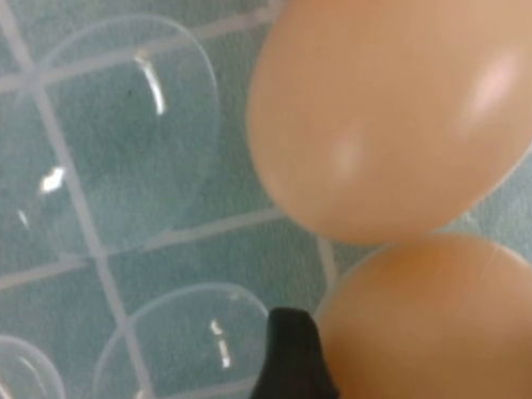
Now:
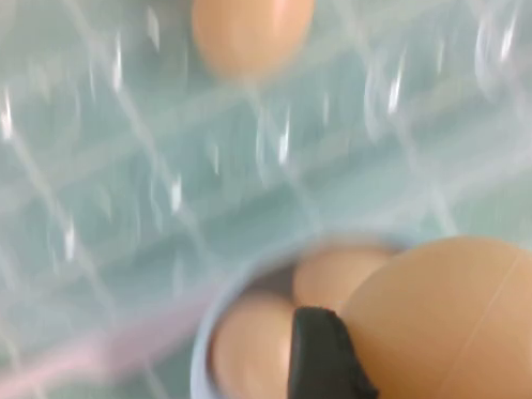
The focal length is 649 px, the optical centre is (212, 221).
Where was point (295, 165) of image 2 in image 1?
hidden
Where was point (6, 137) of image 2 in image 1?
out of view
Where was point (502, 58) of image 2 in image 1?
out of view
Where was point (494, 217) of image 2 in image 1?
out of view
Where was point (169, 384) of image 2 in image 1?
out of view
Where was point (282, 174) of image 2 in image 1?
hidden
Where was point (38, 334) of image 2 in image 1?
out of view
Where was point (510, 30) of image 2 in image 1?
out of view
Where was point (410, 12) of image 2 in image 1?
out of view
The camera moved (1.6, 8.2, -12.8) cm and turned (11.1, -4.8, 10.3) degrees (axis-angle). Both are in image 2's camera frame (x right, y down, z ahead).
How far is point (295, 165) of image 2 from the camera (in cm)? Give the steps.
Match in image 1: hidden, so can't triangulate
Depth: about 27.0 cm
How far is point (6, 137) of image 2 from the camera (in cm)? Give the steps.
Match in image 1: out of view, so can't triangulate
Depth: about 27.1 cm
